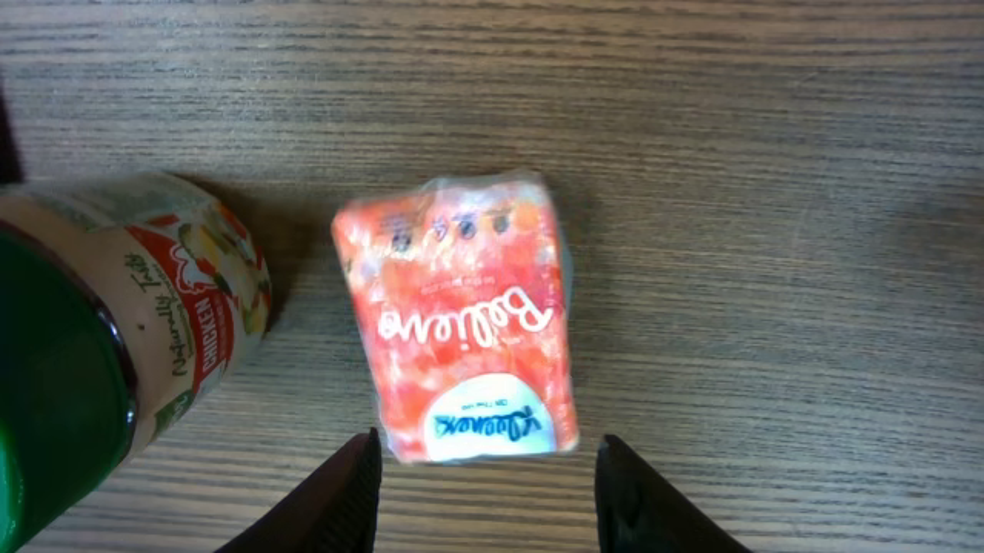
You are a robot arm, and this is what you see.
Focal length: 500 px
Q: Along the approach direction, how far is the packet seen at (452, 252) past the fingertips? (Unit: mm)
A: 22 millimeters
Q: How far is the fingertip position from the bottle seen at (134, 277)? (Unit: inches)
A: 3.1 inches
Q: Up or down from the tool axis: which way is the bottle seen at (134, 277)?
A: up
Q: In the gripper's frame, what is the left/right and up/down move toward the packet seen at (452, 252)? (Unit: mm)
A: left: 7 millimeters, up: 33 millimeters
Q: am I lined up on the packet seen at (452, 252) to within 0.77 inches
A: no
